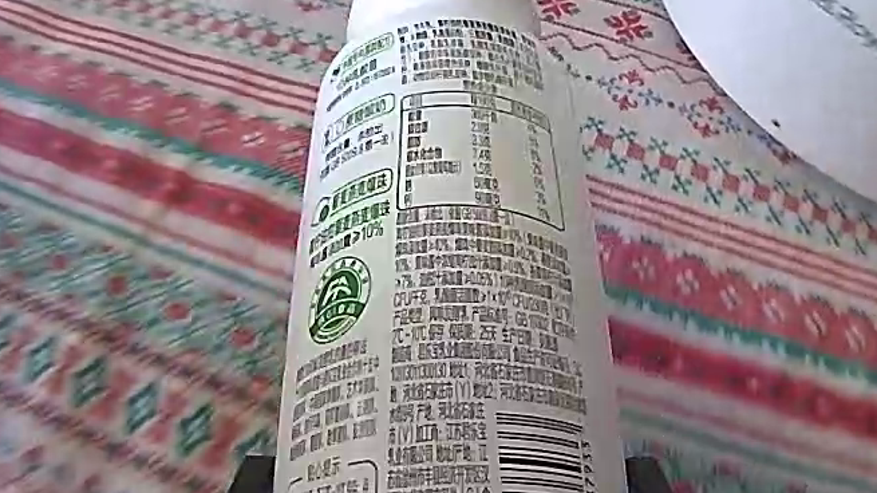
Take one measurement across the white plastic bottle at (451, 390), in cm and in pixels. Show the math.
True span ~ 4.4 cm
Endpoints: (281, 413), (611, 369)
Span in pixels = sqrt((611 - 281)**2 + (413 - 369)**2) = 333 px
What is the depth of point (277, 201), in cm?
25.2
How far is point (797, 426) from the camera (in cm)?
22.6
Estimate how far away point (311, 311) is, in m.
0.112
